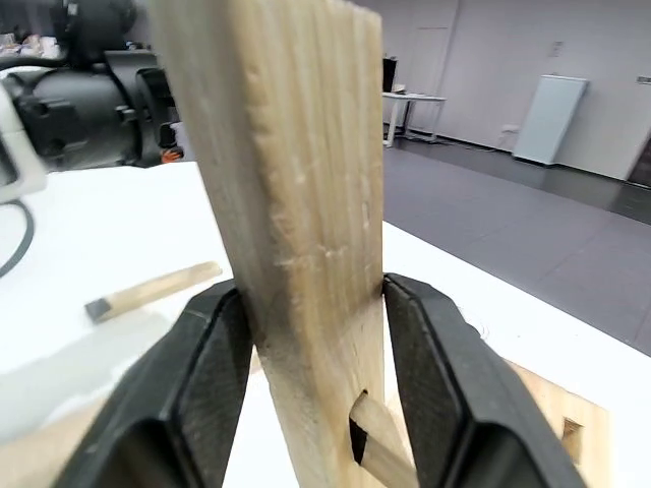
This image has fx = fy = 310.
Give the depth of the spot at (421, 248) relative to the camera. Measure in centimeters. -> Around 49.7 cm.
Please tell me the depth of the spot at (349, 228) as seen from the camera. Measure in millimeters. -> Around 76 mm.
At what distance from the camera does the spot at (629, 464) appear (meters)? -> Around 0.232 m.
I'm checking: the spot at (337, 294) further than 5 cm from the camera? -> Yes.
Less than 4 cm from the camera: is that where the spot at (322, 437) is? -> No.
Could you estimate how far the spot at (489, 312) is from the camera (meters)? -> Around 0.375 m.
